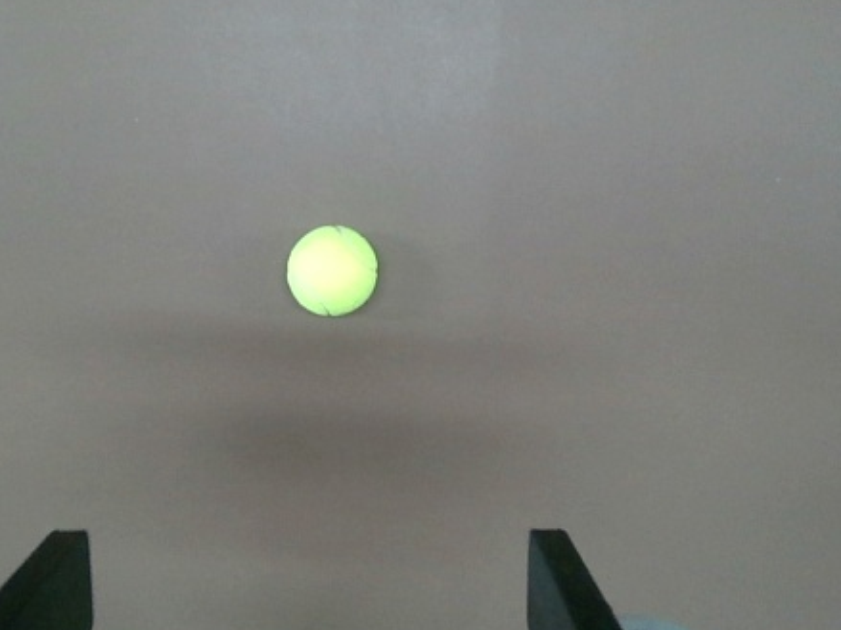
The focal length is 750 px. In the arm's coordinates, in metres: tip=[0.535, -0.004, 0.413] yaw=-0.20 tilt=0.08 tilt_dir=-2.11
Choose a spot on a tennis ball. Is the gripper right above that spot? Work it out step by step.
Tennis ball: pixel (334, 263)
Going straight down, the gripper lands at: (357, 265)
Offset right in the picture ≈ -0.016 m
Offset up in the picture ≈ 0.002 m
Picture right, in the arm's axes = (cos(yaw), sin(yaw)) = (cos(-0.20), sin(-0.20)) = (0.980, -0.199)
Picture up, in the arm's axes = (-sin(yaw), cos(yaw)) = (0.199, 0.980)
Move = offset right · picture right + offset up · picture up = -0.016 · (0.980, -0.199) + 0.002 · (0.199, 0.980) = (-0.015, 0.005) m
Goal = tip + move = (0.535, -0.004) + (-0.015, 0.005) = (0.520, 0.001) m
Distance to move = √((-0.015)² + 0.005²) = 0.016 m
Lined up (within 0.02 m)? 0.016 < 0.02, so yes
